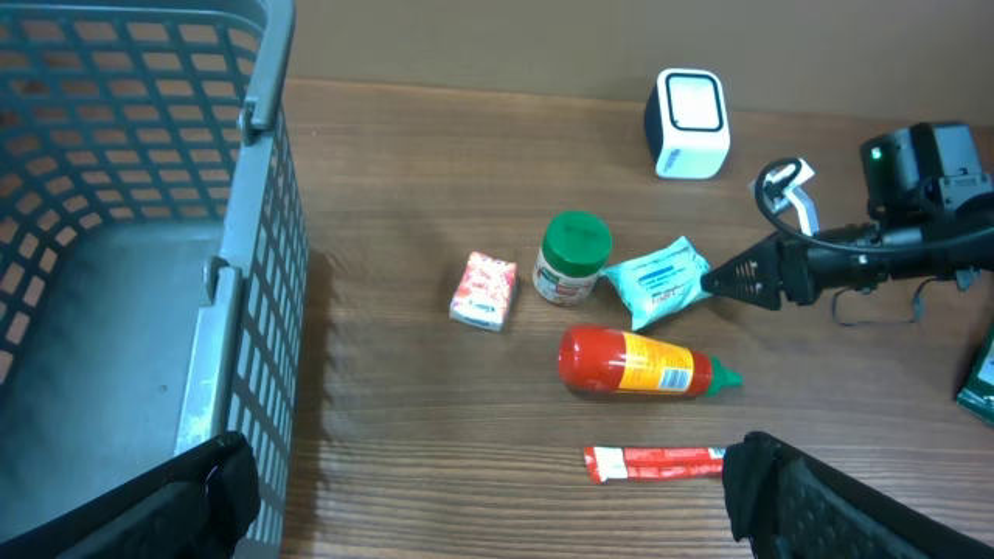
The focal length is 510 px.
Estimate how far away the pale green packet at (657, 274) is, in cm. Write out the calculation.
Real size ≈ 6.6 cm
Opposite edges: (649, 255), (674, 310)
Size in the image = sqrt((674 - 649)^2 + (310 - 255)^2) = 60 px
Depth = focal length * real size / size in the image = 510 * 6.6 / 60 = 56.1 cm
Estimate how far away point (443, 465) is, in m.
0.448
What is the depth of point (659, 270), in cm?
54.7
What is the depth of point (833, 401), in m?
0.517
